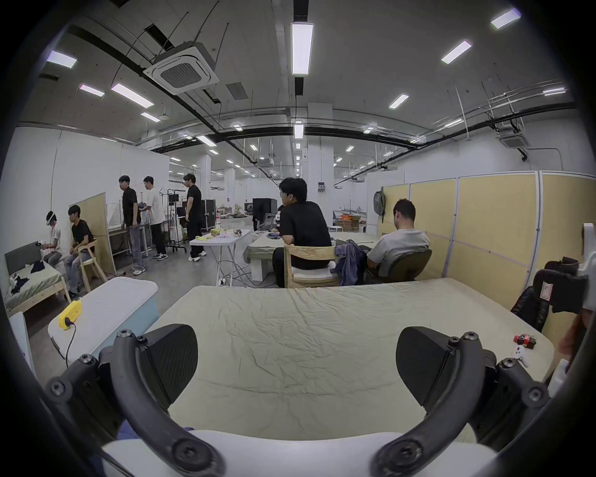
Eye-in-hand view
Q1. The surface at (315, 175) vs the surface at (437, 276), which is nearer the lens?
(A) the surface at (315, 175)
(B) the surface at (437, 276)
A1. (B) the surface at (437, 276)

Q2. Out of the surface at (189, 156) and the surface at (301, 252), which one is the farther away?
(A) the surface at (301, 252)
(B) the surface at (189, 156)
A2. (B) the surface at (189, 156)

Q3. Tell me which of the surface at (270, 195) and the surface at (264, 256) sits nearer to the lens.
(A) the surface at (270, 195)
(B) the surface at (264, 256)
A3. (B) the surface at (264, 256)

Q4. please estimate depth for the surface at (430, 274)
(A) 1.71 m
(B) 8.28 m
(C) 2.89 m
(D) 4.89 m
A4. (A) 1.71 m

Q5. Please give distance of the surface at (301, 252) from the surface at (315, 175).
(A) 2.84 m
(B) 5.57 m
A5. (B) 5.57 m

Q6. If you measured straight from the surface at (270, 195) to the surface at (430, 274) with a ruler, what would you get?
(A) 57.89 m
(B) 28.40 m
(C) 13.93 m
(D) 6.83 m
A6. (D) 6.83 m

